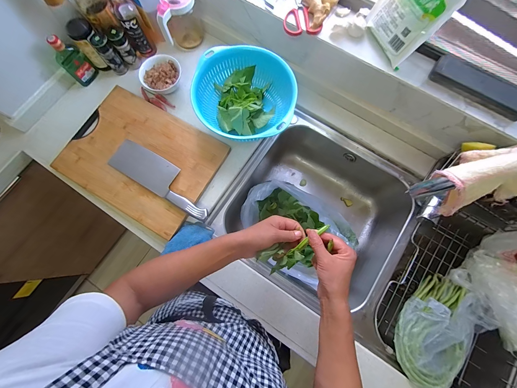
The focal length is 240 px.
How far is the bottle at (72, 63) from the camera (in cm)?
64.4
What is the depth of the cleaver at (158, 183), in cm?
60.1
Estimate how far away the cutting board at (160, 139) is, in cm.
63.0
